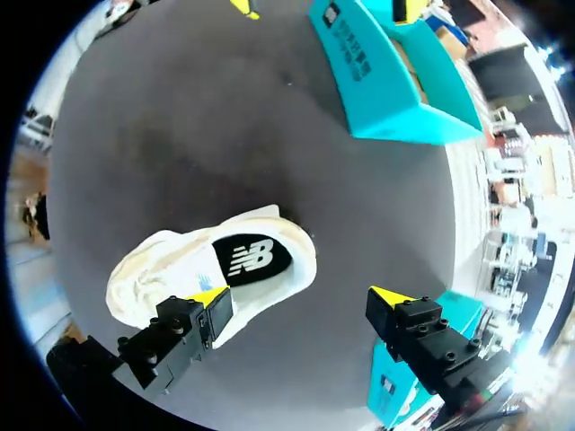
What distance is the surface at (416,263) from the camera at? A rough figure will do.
35 cm.
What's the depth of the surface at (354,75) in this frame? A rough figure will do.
22 cm.
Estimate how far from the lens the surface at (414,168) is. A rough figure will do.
33 cm.
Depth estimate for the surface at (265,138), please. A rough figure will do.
24 cm.
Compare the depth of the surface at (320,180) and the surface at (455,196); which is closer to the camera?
The surface at (320,180).
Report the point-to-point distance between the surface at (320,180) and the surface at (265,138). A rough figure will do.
10 cm.
